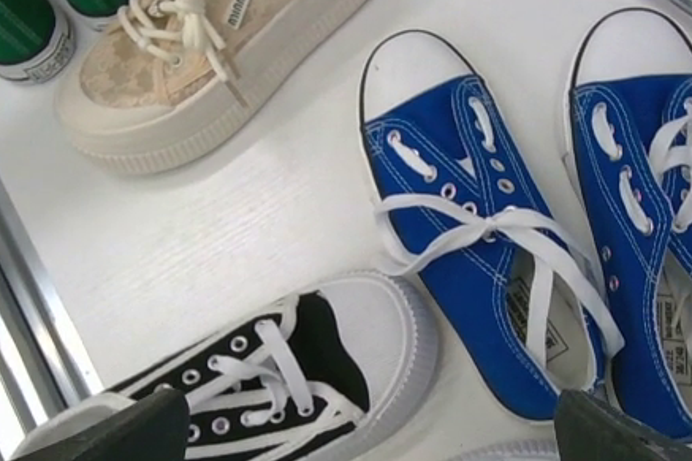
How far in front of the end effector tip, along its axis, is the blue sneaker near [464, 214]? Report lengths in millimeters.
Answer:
About 163 mm.
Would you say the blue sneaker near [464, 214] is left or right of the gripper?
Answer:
The answer is right.
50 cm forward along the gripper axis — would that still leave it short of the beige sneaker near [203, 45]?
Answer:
No.
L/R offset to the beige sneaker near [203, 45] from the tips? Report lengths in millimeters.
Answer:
From here, 100 mm to the left.
